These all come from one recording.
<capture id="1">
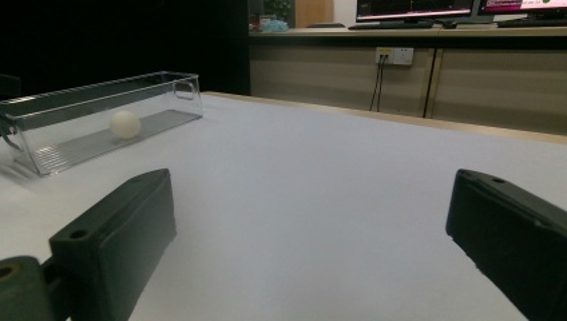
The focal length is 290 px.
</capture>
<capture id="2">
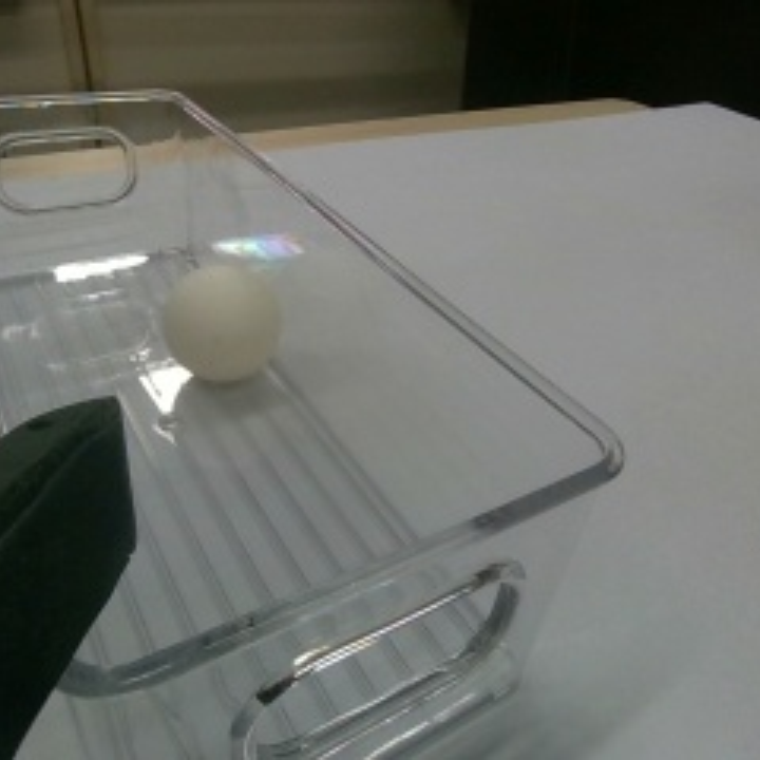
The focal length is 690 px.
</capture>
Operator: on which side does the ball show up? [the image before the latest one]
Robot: left
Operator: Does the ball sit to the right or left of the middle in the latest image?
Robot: left
